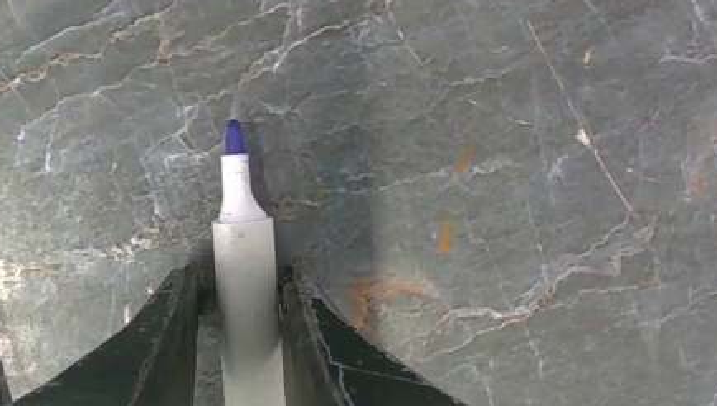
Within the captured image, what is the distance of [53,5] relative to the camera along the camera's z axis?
0.459 feet

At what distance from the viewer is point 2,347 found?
5.73 inches

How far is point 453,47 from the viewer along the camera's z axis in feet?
0.498

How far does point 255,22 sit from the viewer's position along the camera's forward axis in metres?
0.146

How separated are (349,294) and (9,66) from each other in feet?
0.283

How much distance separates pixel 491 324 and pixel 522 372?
13 millimetres

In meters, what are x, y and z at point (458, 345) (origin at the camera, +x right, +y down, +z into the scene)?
(0.021, 0.031, 0.159)

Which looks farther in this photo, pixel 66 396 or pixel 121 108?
pixel 121 108

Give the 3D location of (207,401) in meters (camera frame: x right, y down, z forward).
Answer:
(-0.033, 0.043, 0.152)

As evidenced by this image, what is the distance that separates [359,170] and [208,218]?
33 mm

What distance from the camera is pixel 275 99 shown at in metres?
0.148

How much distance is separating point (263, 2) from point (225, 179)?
3.7cm

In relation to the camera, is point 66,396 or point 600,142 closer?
point 66,396

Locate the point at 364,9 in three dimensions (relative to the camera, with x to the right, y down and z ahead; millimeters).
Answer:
(1, -40, 148)

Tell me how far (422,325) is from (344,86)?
0.054 m

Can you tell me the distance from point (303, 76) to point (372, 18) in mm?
18

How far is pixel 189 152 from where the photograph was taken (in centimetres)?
14.7

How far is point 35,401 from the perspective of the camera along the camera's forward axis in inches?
2.96

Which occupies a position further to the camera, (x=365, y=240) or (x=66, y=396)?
(x=365, y=240)

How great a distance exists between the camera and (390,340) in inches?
6.16

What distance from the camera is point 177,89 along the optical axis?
14.5 cm
